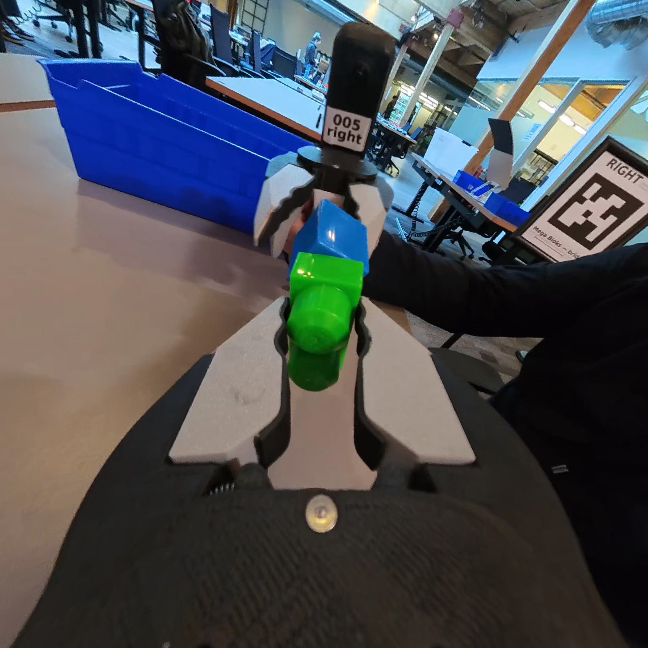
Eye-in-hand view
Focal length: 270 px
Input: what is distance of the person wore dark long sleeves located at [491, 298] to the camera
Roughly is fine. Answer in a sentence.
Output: The distance from the camera to the person wore dark long sleeves located at [491, 298] is 419 mm.
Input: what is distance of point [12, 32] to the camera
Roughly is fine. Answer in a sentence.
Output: The distance from the camera to point [12, 32] is 2808 mm.
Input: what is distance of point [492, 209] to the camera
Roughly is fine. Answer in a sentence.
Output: The distance from the camera to point [492, 209] is 1936 mm.
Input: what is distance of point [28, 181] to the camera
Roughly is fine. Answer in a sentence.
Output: The distance from the camera to point [28, 181] is 279 mm.
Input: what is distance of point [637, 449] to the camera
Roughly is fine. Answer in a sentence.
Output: The distance from the camera to point [637, 449] is 282 mm.
